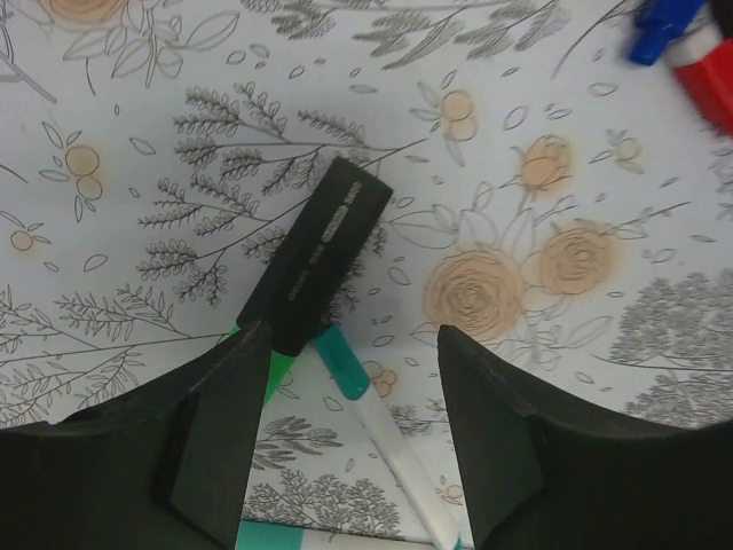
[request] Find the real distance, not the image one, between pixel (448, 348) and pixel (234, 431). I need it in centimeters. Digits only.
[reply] 6.4
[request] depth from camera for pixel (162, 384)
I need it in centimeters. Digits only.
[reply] 9.2
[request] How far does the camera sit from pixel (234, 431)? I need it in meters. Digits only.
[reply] 0.107
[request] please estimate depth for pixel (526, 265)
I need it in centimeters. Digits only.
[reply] 17.3
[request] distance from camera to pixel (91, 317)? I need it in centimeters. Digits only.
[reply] 18.4
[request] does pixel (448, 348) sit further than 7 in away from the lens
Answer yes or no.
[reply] No.
